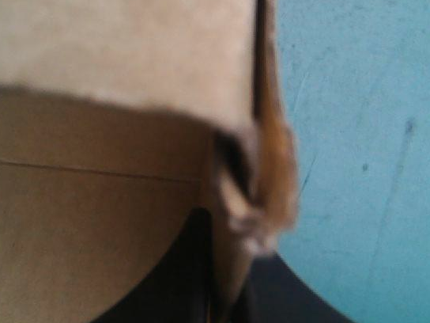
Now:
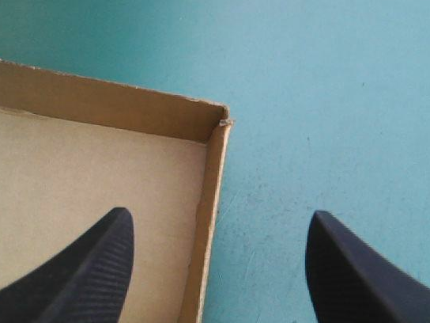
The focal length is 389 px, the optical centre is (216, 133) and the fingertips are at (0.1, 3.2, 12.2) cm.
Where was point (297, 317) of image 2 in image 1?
[370, 159]
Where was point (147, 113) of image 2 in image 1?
out of view
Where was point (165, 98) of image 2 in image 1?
out of view
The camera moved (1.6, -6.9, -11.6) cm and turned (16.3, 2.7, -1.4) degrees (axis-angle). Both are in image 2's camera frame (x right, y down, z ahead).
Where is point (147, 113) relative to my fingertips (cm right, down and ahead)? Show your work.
In image 1: out of view, so can't triangulate
Depth ≈ 33.5 cm
Right of the camera = (x - centre x) · depth / focal length = (147 - 216) · 33.5 / 389 = -5.9 cm
Down from the camera = (y - centre y) · depth / focal length = (113 - 133) · 33.5 / 389 = -1.7 cm
Offset = (right, down, depth) - fingertips = (-5.9, -1.7, 33.5) - (0.1, 3.2, 12.2) = (-6.0, -4.9, 21.3) cm
If I closed now, would that point be between the fingertips? no
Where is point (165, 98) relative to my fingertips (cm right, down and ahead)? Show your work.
In image 1: out of view, so can't triangulate
Depth ≈ 30.1 cm
Right of the camera = (x - centre x) · depth / focal length = (165 - 216) · 30.1 / 389 = -3.9 cm
Down from the camera = (y - centre y) · depth / focal length = (98 - 133) · 30.1 / 389 = -2.7 cm
Offset = (right, down, depth) - fingertips = (-3.9, -2.7, 30.1) - (0.1, 3.2, 12.2) = (-4.0, -5.9, 17.9) cm
If I closed now, would that point be between the fingertips? no
